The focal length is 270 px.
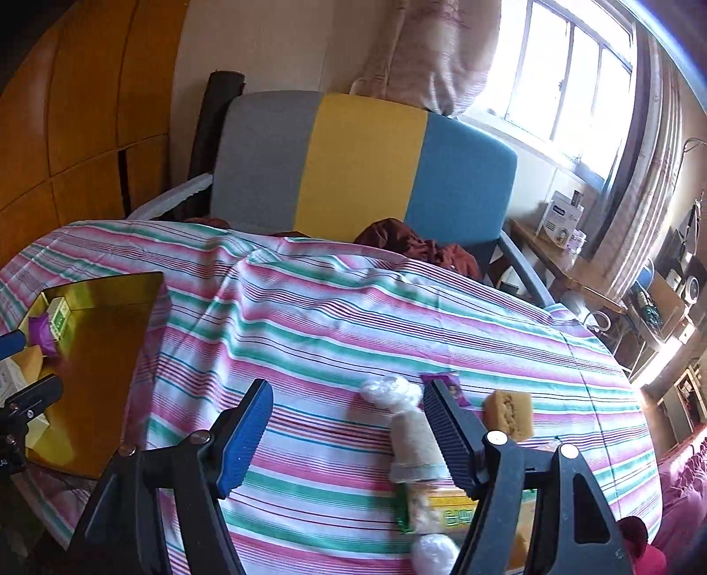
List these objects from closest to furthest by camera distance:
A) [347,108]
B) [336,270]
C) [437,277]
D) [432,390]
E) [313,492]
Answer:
[432,390], [313,492], [336,270], [437,277], [347,108]

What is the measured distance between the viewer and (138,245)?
0.43 metres

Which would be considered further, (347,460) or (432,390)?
(347,460)

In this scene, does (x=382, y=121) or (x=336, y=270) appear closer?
(x=336, y=270)

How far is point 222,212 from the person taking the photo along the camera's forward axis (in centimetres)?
94.5

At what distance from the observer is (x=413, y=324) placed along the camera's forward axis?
39.9 centimetres

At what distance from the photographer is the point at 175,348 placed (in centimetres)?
27.7

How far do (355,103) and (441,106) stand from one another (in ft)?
1.06

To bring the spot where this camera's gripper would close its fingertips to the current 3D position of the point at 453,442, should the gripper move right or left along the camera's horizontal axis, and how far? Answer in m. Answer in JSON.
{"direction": "right", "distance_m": 0.034}

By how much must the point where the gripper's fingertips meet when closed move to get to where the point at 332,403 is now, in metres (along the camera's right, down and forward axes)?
(-0.016, 0.063, 0.146)

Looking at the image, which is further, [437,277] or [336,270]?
[437,277]

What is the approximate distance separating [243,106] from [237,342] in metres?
0.96

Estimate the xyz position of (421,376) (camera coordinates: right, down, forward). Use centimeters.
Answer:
(9.0, 8.2, 31.5)

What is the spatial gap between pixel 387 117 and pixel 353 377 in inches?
33.96

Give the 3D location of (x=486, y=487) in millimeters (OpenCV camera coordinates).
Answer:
(38, 48, 55)

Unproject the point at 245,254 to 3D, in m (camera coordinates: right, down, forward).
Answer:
(-0.180, -0.095, 0.447)

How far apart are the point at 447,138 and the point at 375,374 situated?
854 millimetres

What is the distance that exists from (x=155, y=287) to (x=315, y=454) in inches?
11.73

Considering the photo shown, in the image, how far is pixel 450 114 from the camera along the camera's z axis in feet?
2.58

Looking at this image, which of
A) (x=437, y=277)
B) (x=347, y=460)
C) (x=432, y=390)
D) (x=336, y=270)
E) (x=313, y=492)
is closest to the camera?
(x=432, y=390)

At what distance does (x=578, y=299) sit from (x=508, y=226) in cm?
49.4

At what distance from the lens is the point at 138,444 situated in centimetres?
16.8

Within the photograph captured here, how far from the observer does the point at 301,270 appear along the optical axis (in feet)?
1.41

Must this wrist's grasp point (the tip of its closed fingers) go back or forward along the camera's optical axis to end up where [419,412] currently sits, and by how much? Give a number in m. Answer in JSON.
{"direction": "forward", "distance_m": 0.112}

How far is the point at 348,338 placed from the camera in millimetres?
351

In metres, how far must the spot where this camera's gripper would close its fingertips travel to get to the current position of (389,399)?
0.15

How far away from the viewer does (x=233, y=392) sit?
0.840 ft
